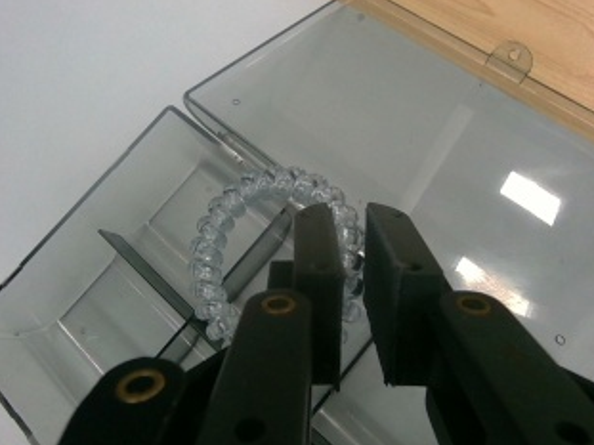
Prompt: Say whether the point at <530, 279> is located less than 0.4 m from the camera that shot this. True or false?
Response: true

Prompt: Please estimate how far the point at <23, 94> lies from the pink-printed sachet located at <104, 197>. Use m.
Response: The camera can't see the pink-printed sachet from here.

Prompt: Which one is closer up, the point at <535, 142> or the point at <495, 27>?
Response: The point at <535, 142> is closest.

